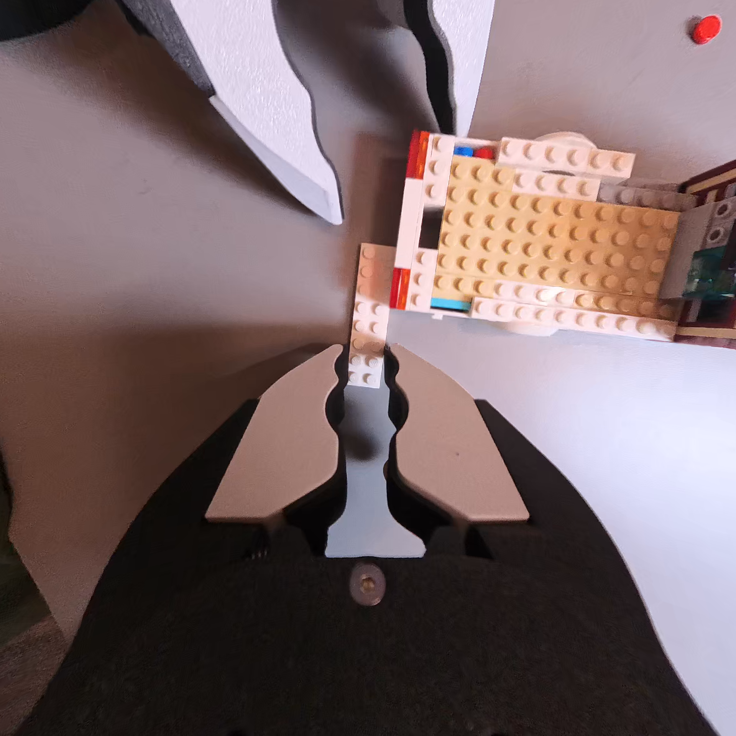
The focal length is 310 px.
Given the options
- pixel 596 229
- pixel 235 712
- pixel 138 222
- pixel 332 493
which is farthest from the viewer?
pixel 138 222

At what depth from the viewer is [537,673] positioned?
4.1 cm

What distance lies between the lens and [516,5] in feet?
0.401

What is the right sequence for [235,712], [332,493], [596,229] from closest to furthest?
[235,712]
[332,493]
[596,229]

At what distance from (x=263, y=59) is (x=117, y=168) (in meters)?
0.098

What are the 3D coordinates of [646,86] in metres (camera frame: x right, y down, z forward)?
(0.114, -0.115, 0.126)

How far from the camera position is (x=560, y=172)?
11.5 centimetres

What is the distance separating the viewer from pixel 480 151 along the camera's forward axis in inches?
4.50

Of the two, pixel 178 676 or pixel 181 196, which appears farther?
pixel 181 196

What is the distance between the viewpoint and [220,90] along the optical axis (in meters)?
0.082

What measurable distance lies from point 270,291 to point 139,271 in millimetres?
60

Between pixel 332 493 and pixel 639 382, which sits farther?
pixel 639 382

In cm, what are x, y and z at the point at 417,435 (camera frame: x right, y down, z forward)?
(1.3, 1.8, 8.2)

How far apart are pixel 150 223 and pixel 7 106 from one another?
0.072 metres

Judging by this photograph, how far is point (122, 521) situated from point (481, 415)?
191 mm

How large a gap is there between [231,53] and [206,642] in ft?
0.407

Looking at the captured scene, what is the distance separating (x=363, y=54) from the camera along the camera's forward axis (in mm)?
126

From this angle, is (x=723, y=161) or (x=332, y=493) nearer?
(x=332, y=493)

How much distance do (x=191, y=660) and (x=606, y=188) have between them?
6.83 inches

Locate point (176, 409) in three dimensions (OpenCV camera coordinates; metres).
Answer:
(-0.095, 0.021, 0.153)

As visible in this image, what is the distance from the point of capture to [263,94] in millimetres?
86

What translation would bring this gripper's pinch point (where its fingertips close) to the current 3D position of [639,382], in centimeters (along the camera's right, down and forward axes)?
(13.0, 1.5, 0.3)

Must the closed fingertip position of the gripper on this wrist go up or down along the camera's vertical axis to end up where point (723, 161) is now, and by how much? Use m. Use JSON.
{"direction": "up", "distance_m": 0.079}

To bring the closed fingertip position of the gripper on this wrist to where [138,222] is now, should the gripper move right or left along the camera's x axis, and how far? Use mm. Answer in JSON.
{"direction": "left", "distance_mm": 102}

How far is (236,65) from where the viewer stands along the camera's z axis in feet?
0.263

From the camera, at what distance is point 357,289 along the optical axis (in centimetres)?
13.9

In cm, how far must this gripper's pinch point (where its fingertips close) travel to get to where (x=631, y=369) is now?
12.6
